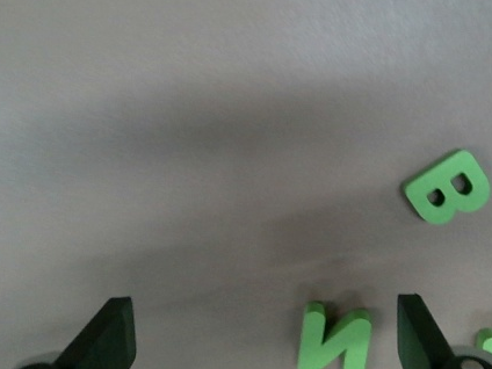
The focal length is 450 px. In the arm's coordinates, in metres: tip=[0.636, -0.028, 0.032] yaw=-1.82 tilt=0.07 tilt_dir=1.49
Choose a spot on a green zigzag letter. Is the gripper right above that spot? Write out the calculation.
Green zigzag letter: at (348, 340)
Going straight down, the gripper lands at: (276, 263)
Gap right in the image ≈ 0.032 m
Gap up in the image ≈ -0.033 m
Image right, in the arm's axes = (cos(yaw), sin(yaw)) = (cos(-1.82), sin(-1.82)) = (-0.247, -0.969)
Image up, in the arm's axes = (-sin(yaw), cos(yaw)) = (0.969, -0.247)
Move = gap right × image right + gap up × image up = 0.032 × (-0.247, -0.969) + (-0.033) × (0.969, -0.247) = (-0.040, -0.023) m
Target = tip + move = (0.636, -0.028) + (-0.040, -0.023) = (0.596, -0.051) m
Distance to move = √((-0.040)² + (-0.023)²) = 0.046 m
Lined up (within 0.02 m)? 0.046 ≥ 0.02, so no
